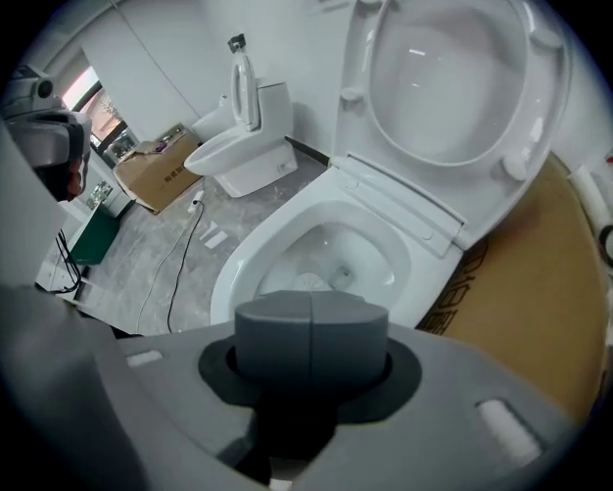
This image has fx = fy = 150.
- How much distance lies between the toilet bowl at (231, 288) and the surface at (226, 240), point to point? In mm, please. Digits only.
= 716
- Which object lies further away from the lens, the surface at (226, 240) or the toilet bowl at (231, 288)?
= surface at (226, 240)
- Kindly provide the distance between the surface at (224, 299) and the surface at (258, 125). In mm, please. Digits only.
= 922
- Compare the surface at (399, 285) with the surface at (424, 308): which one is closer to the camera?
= surface at (424, 308)
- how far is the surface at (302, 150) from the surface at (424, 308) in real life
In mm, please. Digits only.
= 1375
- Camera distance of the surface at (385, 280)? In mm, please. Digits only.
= 353
